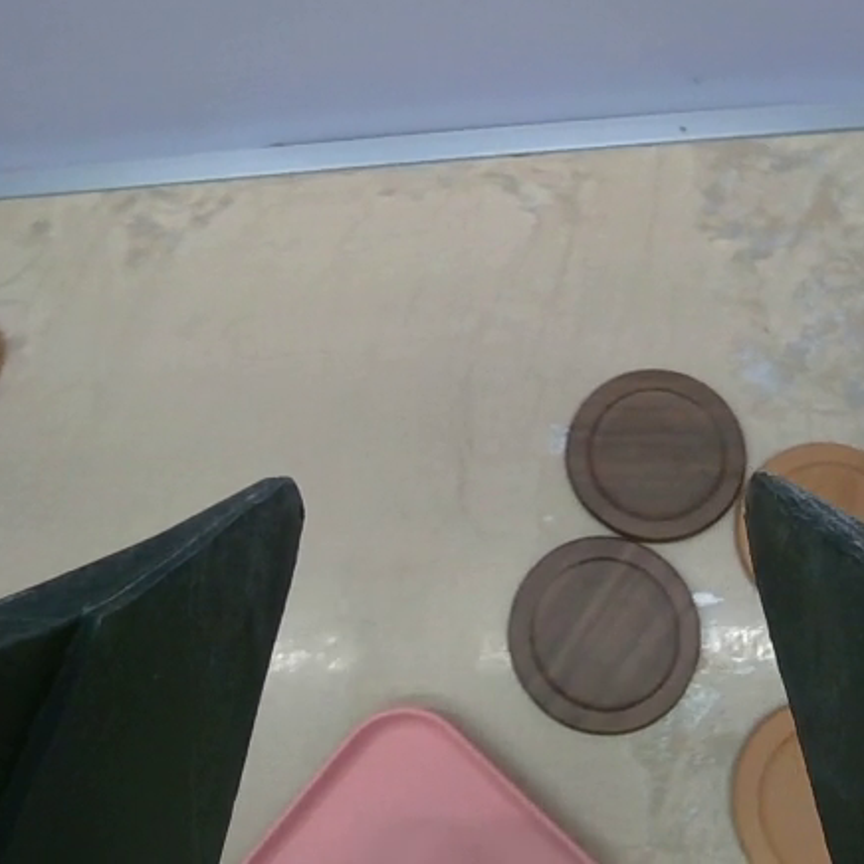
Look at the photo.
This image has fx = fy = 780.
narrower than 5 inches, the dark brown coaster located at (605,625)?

yep

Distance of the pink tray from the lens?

13.9 inches

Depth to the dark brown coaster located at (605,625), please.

14.5 inches

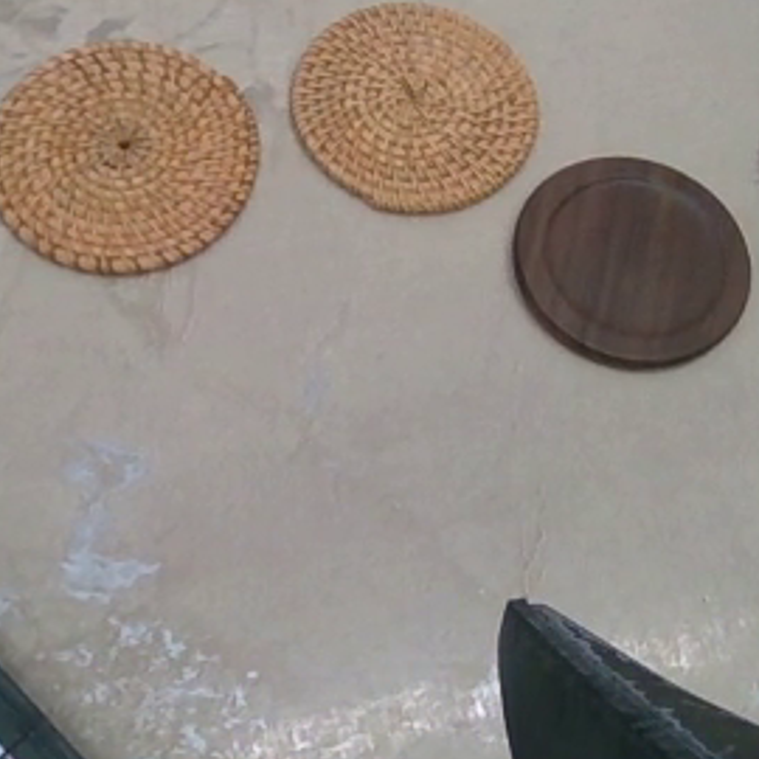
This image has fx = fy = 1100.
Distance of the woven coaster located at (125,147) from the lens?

16.9 inches

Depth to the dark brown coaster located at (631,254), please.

16.3 inches

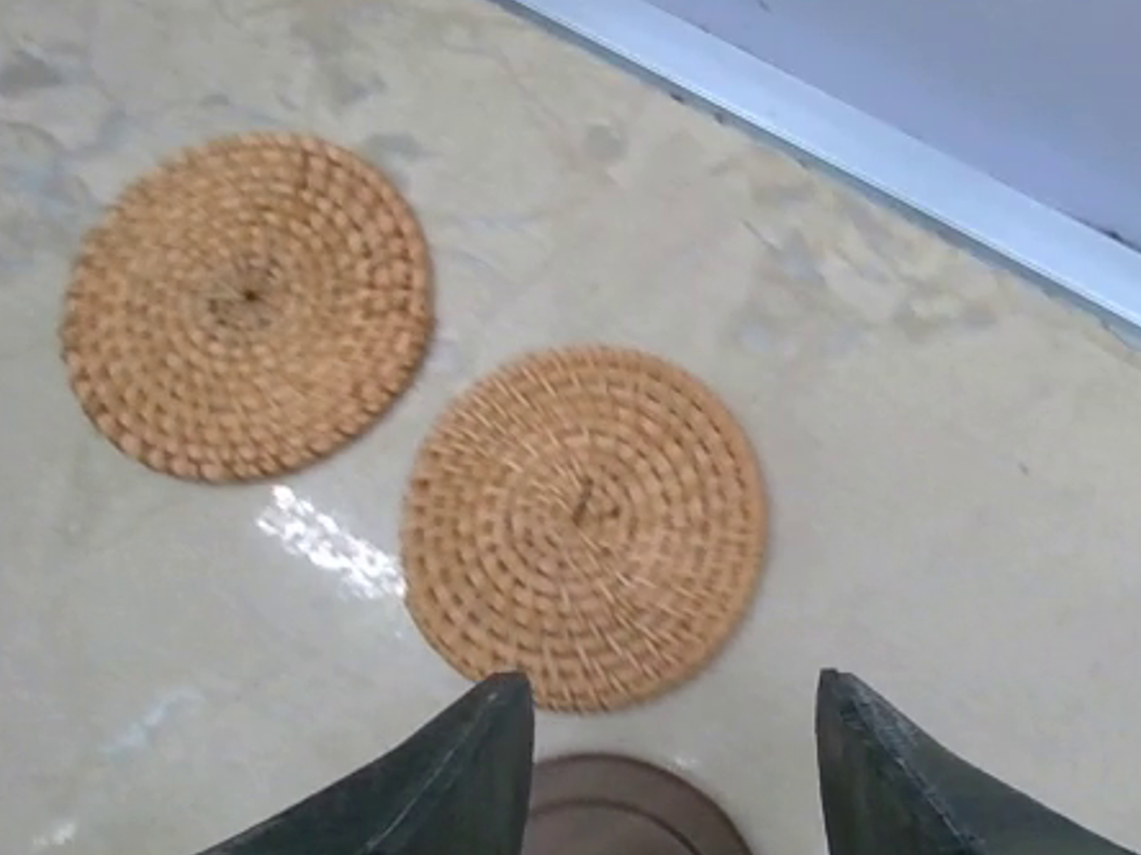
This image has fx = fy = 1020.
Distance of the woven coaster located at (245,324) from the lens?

11.2 inches

